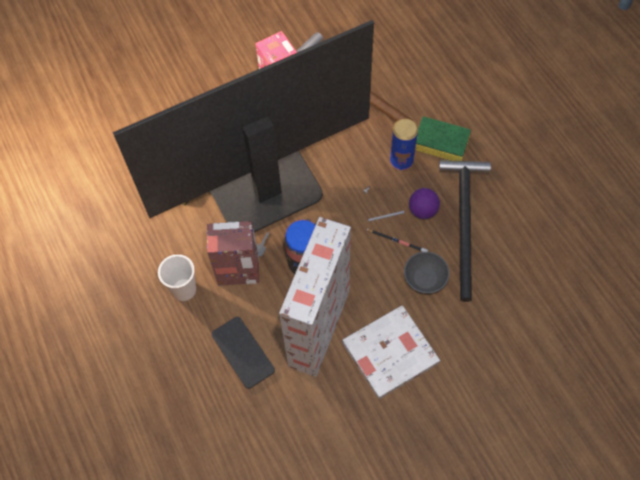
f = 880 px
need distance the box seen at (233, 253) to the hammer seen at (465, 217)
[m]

Close to 0.51 meters.

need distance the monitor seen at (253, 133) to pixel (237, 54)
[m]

Close to 0.50 meters.

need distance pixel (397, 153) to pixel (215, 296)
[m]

Close to 0.50 meters.

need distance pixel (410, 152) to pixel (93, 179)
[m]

Close to 0.71 meters.

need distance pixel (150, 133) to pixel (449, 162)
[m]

Close to 0.69 meters.

